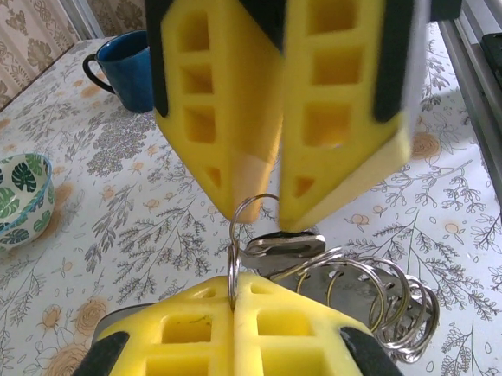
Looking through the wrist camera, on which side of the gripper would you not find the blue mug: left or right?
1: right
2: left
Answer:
1: right
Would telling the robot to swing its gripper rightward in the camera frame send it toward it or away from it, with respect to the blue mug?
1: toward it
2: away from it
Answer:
2: away from it
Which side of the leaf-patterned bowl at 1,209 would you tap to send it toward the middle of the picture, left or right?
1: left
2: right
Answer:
1: left
